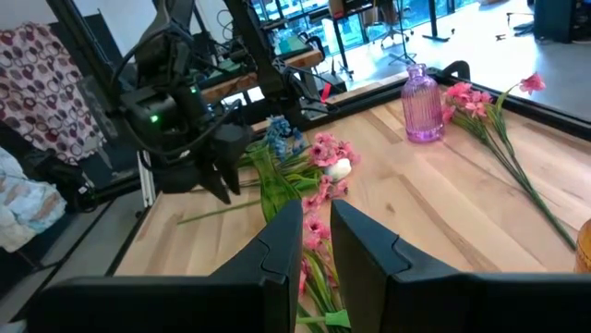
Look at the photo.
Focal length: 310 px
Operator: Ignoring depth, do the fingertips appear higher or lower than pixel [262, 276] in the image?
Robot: higher
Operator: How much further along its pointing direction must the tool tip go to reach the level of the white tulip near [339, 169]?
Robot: 380 millimetres
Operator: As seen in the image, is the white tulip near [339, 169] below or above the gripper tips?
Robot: above
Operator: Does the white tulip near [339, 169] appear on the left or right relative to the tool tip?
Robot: right
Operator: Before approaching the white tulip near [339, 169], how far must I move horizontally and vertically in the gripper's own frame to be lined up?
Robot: 57 millimetres to the right, 127 millimetres down
